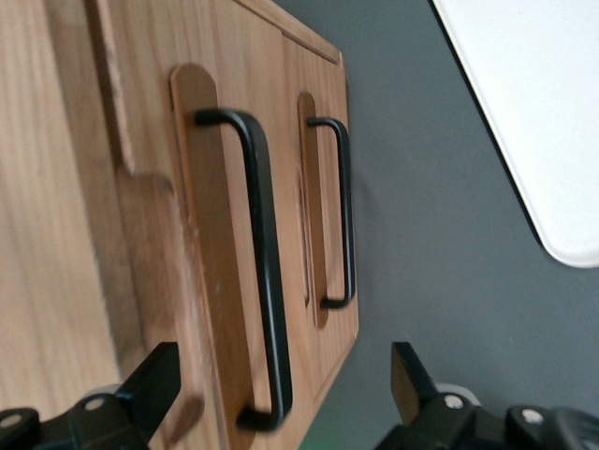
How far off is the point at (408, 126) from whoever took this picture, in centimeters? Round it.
40 cm
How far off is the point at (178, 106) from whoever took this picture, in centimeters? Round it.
16 cm
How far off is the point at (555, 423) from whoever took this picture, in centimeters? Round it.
9 cm
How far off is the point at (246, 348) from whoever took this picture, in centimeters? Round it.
20 cm
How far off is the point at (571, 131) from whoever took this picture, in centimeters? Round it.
34 cm
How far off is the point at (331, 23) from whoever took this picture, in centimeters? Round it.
40 cm
